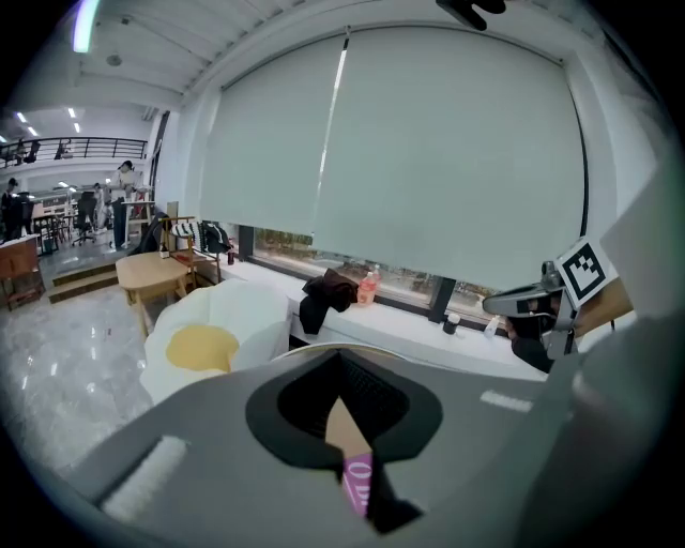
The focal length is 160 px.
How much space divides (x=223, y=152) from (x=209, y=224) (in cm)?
90.3

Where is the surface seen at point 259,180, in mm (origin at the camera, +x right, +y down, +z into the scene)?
(-625, -713, 1120)

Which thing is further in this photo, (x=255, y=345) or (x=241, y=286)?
(x=241, y=286)

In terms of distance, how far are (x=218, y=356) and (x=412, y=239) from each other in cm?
113.7

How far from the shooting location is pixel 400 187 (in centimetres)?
76.1

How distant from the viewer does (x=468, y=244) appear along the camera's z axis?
693 millimetres

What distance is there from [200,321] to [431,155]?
160.6 centimetres

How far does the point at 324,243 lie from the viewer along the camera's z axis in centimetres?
97.4

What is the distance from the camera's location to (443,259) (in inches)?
29.76

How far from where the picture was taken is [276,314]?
2.306ft

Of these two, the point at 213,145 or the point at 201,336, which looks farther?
the point at 213,145

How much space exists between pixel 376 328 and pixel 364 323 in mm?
64

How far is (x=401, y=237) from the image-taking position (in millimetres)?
810

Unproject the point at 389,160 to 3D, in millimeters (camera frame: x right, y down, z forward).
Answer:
(275, -589, 748)

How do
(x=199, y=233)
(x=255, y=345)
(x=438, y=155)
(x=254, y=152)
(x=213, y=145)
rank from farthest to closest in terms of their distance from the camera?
(x=213, y=145), (x=254, y=152), (x=199, y=233), (x=438, y=155), (x=255, y=345)

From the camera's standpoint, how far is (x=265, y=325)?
25.88 inches

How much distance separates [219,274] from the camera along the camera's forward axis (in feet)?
4.049
